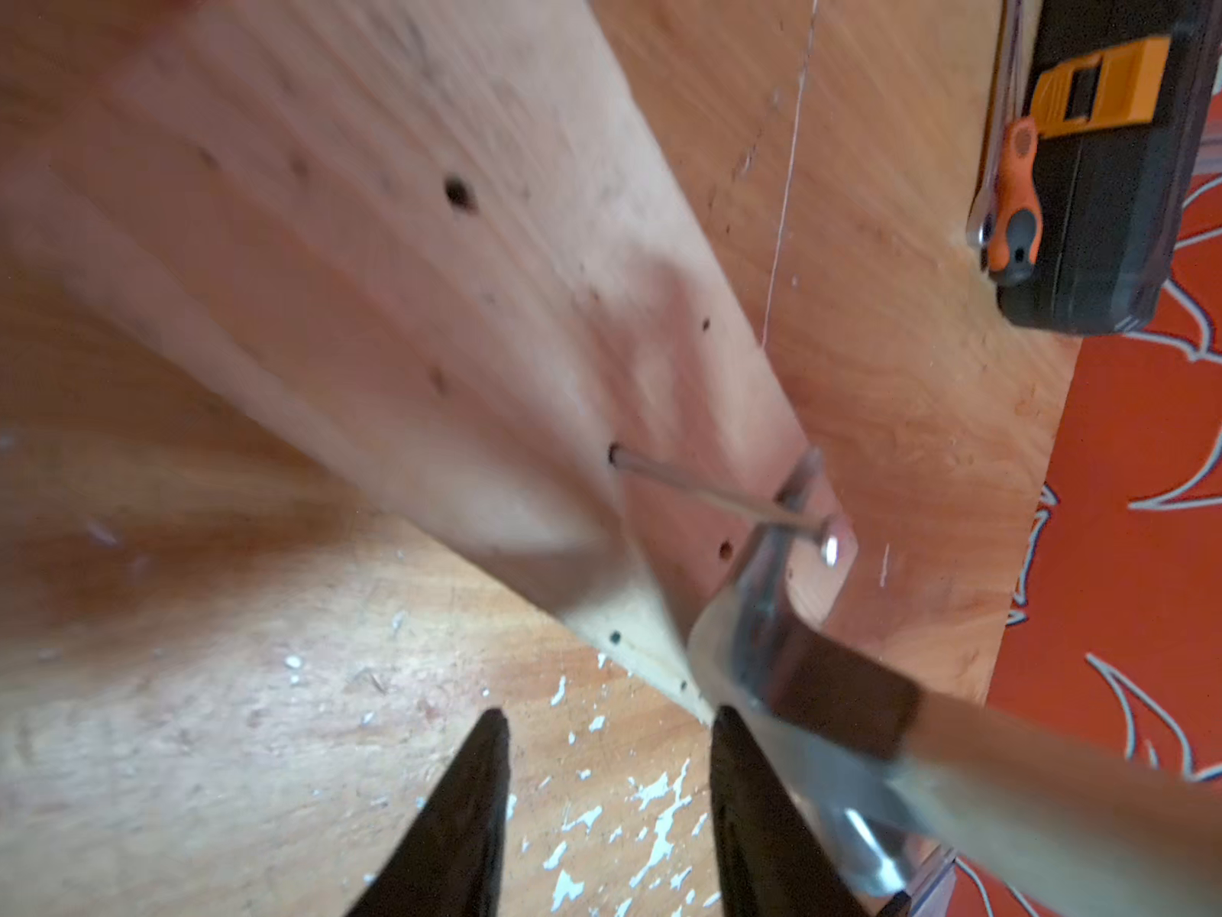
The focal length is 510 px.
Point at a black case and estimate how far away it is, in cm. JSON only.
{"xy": [1112, 179], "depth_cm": 29.2}
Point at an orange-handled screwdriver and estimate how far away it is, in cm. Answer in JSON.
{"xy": [1020, 215], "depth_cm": 30.0}
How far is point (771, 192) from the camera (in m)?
0.183
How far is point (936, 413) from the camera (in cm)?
32.6
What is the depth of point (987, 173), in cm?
29.7
